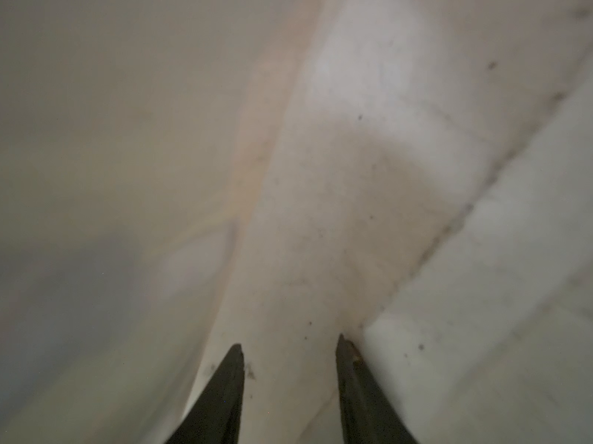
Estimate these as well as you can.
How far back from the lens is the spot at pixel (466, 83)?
8.0 cm.
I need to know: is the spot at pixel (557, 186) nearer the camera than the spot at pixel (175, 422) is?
Yep.
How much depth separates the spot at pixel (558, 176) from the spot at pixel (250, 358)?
6.9 cm.
